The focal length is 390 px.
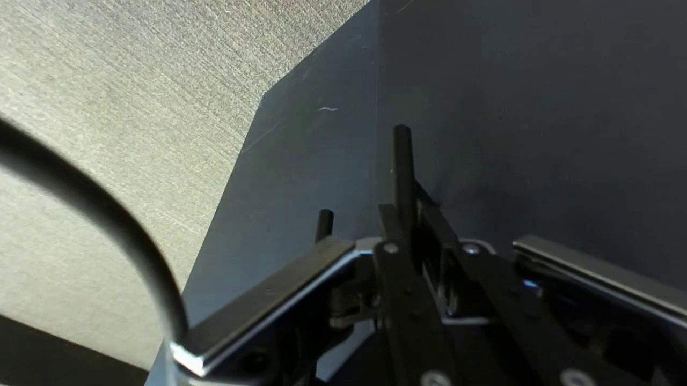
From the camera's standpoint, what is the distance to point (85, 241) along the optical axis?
1395 mm

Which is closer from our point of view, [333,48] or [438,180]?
[438,180]

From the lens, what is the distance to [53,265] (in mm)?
1535

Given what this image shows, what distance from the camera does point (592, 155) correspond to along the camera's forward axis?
0.652ft

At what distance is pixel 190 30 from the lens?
81.2 cm

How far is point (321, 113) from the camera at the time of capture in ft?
1.633

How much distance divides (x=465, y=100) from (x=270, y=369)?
10.37 inches

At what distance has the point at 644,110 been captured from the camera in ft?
0.632

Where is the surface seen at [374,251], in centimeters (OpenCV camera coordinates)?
(1.0, 1.8, 12.6)

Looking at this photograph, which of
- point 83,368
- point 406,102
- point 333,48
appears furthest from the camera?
point 83,368

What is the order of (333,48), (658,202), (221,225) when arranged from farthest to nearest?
(333,48) > (221,225) > (658,202)

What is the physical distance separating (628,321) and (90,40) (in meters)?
1.033

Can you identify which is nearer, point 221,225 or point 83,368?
point 221,225

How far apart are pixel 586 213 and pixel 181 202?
46.42 inches

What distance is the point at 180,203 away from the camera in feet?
3.937

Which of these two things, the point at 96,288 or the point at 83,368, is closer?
the point at 96,288

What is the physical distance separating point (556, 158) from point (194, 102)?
0.882 meters

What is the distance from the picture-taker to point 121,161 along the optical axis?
1.091m

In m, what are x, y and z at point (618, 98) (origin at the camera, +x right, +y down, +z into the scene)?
(0.144, -0.050, 0.207)

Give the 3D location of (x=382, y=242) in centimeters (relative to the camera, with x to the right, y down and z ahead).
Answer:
(1.3, 1.7, 13.3)

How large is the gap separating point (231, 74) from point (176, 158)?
1.081ft

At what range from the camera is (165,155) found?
3.483ft

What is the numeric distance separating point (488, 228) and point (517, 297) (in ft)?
0.422
